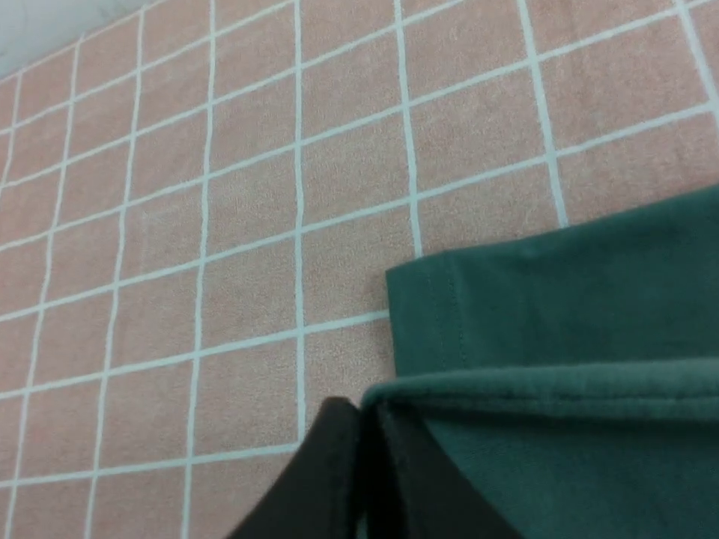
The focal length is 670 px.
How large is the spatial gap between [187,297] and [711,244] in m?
0.19

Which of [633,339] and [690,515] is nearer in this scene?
[690,515]

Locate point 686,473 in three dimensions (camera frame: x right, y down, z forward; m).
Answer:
(0.083, 0.052, 0.172)

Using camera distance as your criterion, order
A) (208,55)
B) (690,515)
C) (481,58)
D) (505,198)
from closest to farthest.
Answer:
(690,515), (505,198), (481,58), (208,55)

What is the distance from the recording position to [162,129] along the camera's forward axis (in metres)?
0.32

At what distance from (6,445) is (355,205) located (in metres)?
0.19

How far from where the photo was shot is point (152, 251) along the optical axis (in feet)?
0.97

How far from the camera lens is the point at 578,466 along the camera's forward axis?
18.3 centimetres

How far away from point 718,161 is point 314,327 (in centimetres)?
13.6

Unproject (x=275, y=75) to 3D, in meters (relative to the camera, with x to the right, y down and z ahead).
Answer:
(-0.037, -0.085, 0.297)

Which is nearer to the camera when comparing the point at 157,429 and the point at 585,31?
the point at 585,31

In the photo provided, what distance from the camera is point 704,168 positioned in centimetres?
19.4

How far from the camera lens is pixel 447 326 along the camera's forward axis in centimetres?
21.3

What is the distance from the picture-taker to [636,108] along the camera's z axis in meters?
0.21

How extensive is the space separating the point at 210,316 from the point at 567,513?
0.15 meters

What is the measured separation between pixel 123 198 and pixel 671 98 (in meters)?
0.23

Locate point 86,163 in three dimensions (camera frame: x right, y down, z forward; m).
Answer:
(-0.138, -0.054, 0.342)

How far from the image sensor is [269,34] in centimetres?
30.9

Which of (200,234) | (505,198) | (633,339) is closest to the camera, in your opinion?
(633,339)

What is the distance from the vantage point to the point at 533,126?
0.23 metres

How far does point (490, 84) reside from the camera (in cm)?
24.0
